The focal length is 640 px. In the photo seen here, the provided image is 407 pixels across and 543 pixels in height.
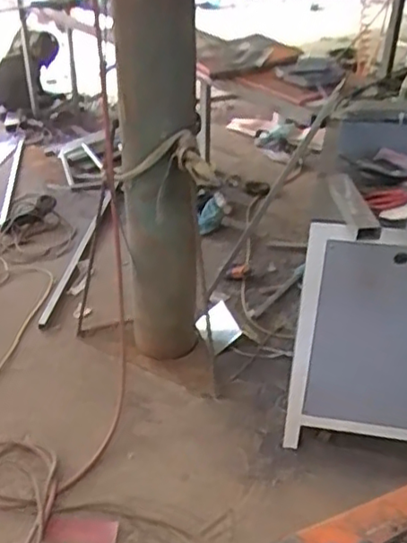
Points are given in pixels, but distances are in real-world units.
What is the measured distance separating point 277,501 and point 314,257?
652 millimetres

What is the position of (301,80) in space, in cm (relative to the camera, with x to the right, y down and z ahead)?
(31.3, -61.2, 222.6)

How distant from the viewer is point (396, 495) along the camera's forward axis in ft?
4.225

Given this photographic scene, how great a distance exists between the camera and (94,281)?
2330 millimetres

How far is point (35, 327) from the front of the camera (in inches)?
97.37

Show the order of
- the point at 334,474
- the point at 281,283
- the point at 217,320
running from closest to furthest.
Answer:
the point at 334,474
the point at 217,320
the point at 281,283

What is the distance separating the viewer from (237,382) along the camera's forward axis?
2.175 metres

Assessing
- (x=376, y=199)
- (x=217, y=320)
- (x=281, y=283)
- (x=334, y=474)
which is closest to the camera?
(x=376, y=199)

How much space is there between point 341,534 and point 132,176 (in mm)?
1161

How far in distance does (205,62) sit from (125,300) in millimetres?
1057

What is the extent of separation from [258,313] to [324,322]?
94.6 cm

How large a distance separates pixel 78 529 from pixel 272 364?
91.1cm

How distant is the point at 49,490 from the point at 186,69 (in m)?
1.210

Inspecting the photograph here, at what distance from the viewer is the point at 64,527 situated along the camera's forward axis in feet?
5.267

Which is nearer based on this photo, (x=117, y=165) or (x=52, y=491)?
(x=52, y=491)

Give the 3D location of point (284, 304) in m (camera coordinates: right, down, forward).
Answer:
(0.322, 0.137, 2.588)

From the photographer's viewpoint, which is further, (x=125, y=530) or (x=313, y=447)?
(x=313, y=447)

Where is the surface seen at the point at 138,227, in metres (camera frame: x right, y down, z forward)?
(-0.201, -0.132, 1.981)

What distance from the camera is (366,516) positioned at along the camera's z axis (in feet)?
4.005

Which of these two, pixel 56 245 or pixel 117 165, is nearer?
pixel 117 165

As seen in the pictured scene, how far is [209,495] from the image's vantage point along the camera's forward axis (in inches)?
67.17

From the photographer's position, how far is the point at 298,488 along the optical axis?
1764mm

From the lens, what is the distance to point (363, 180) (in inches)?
64.44
